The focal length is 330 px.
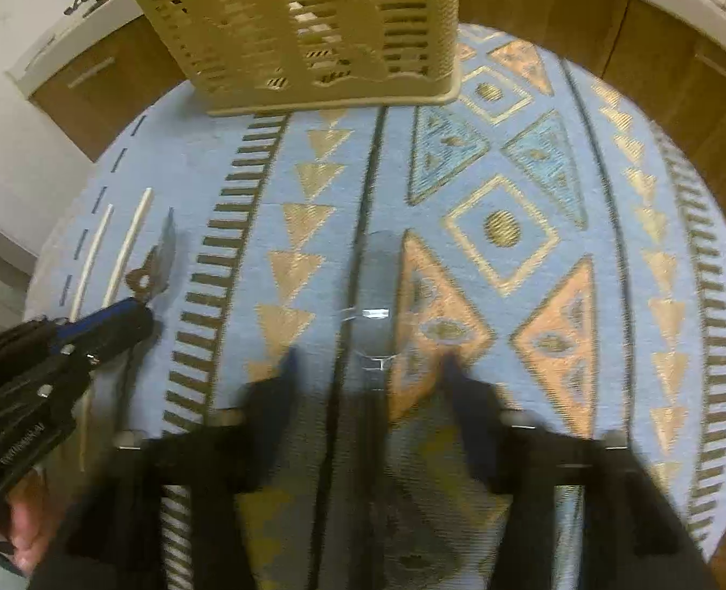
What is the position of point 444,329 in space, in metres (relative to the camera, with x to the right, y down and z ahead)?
(0.034, 0.014, 0.133)

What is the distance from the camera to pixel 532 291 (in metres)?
0.131

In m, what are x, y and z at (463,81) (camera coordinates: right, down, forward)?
(0.064, -0.137, 0.175)

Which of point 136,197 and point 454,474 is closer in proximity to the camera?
point 454,474

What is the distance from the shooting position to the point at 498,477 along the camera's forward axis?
0.219ft

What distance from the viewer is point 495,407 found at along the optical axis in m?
0.085

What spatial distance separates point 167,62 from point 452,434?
548mm

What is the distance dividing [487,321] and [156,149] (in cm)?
26.2

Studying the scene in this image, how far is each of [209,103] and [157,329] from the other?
16.2 centimetres

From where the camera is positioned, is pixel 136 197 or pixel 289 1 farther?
pixel 136 197

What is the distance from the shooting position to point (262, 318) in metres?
0.148

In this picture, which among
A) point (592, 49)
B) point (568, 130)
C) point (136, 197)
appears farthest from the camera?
point (592, 49)

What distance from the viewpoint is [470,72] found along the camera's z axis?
177 mm

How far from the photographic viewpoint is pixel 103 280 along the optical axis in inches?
6.95

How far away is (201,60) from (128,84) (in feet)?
1.275

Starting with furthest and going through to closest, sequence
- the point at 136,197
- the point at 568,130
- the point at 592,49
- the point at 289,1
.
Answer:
the point at 592,49
the point at 136,197
the point at 568,130
the point at 289,1

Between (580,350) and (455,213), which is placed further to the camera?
(455,213)

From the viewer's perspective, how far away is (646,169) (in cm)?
13.6

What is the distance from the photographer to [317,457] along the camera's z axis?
0.126 metres

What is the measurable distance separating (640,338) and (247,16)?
0.255 meters

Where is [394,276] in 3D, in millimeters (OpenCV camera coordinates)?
(14, -8, 143)

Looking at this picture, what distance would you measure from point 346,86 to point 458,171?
85 millimetres

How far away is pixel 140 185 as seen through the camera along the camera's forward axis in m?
0.197
